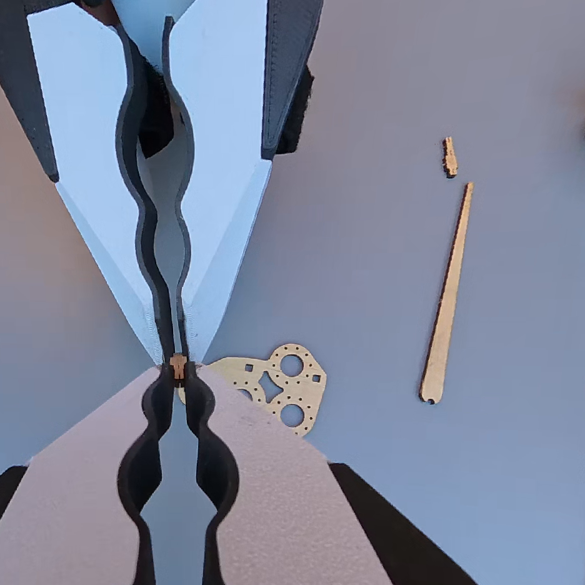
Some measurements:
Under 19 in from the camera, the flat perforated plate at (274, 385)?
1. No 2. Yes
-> 2. Yes
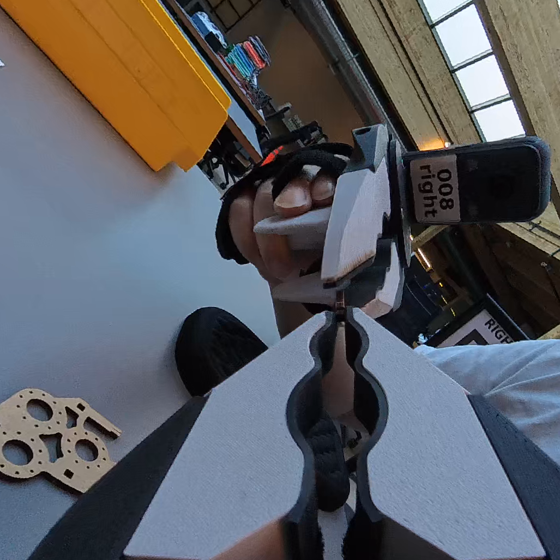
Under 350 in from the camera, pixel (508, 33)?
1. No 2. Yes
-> 2. Yes
